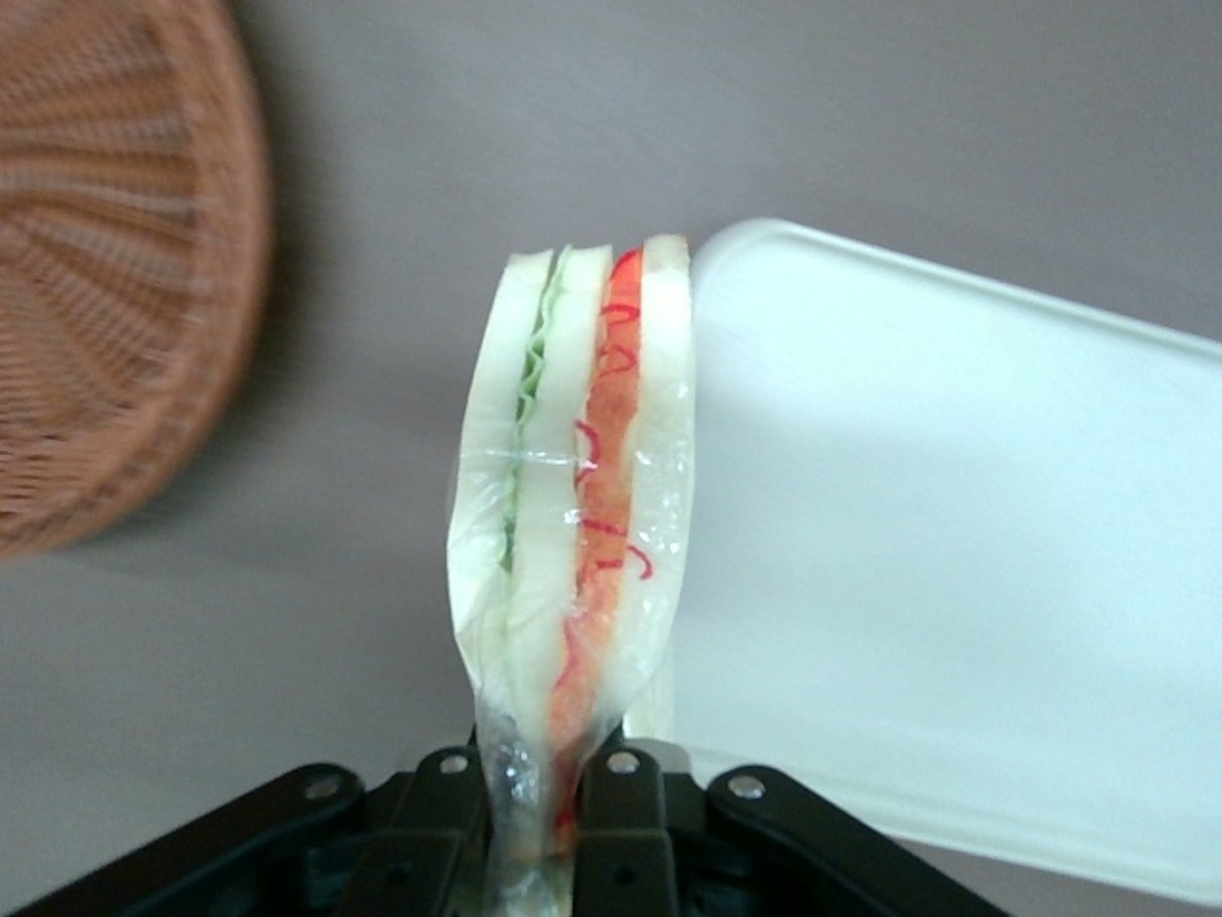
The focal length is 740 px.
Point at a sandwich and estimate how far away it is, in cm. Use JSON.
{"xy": [575, 518], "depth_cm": 14.0}
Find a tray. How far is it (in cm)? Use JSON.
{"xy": [955, 575], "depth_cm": 34.0}
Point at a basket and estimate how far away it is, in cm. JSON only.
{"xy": [115, 268], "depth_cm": 29.1}
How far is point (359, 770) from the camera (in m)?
0.37
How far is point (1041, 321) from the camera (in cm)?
30.8
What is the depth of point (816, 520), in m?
0.33
